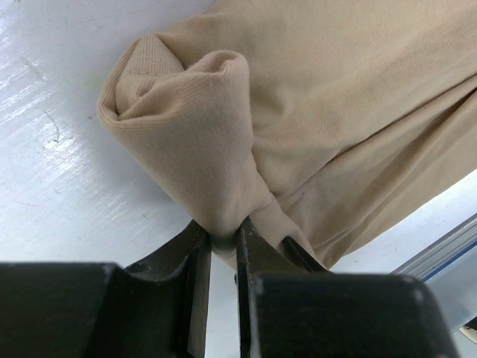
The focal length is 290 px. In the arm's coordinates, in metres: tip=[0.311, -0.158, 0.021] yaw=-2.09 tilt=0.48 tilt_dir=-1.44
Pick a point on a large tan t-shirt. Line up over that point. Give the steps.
Large tan t-shirt: at (317, 118)
Spot straight below the gripper: (217, 200)
Offset right in the image ≈ 0.053 m
Offset up in the image ≈ 0.042 m
Image right, in the arm's axes = (cos(yaw), sin(yaw)) = (cos(-2.09), sin(-2.09)) = (-0.496, -0.868)
Image up, in the arm's axes = (-sin(yaw), cos(yaw)) = (0.868, -0.496)
Move = offset right × image right + offset up × image up = 0.053 × (-0.496, -0.868) + 0.042 × (0.868, -0.496) = (0.010, -0.067) m
Target = tip + move = (0.311, -0.158) + (0.010, -0.067) = (0.321, -0.225) m
Distance to move = √(0.010² + (-0.067)²) = 0.068 m
Lined up before the move (within 0.02 m)? 0.068 ≥ 0.02, so no
